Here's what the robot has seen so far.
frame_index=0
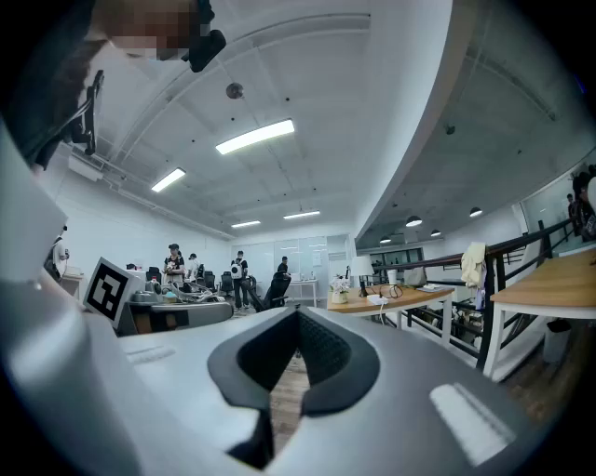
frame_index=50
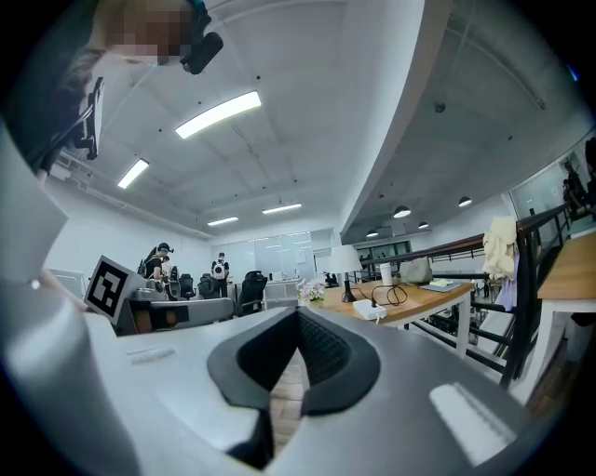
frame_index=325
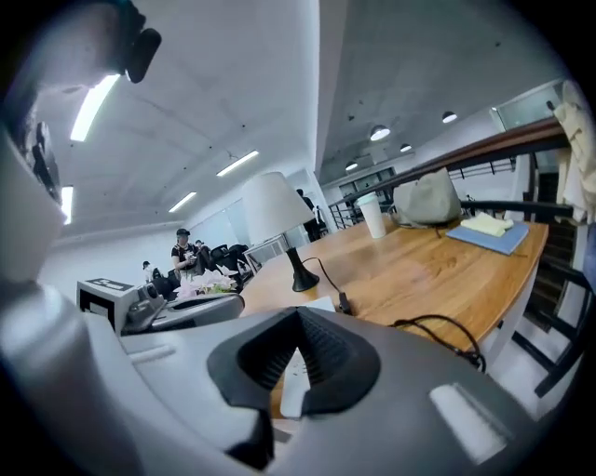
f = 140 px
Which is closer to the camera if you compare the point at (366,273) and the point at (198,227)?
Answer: The point at (366,273)
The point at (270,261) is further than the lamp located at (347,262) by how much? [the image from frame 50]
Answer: 13.0 feet
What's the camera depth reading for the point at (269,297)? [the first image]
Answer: 7.5 feet
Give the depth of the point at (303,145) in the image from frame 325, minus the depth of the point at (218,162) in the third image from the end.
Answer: 2.2 feet
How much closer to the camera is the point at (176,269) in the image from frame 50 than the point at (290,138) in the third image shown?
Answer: 1.7 feet
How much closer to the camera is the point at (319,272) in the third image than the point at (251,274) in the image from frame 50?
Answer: 5.2 feet
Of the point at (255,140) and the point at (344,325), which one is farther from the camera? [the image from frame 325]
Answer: The point at (255,140)
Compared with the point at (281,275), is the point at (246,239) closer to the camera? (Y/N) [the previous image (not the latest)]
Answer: N
